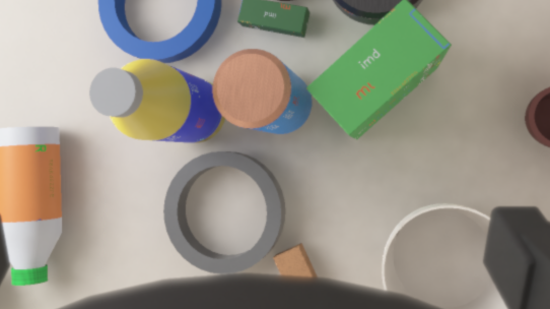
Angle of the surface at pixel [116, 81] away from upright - 90°
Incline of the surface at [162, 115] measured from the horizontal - 67°
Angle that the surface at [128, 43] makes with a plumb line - 90°
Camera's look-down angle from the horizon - 81°
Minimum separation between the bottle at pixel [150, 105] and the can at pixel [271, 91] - 2.2 cm
